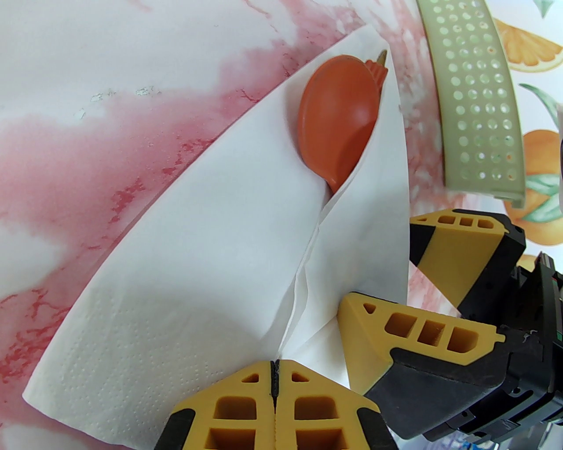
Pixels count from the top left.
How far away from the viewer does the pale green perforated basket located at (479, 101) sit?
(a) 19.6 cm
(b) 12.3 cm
a

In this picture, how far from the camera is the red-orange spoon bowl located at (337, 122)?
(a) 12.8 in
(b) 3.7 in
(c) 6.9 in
b

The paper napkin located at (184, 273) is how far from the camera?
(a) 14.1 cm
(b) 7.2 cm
b

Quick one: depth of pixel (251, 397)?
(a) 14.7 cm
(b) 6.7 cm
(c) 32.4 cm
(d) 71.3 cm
b

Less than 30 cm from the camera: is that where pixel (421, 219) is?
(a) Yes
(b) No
a

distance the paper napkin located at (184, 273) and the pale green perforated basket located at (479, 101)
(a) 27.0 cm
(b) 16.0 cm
a

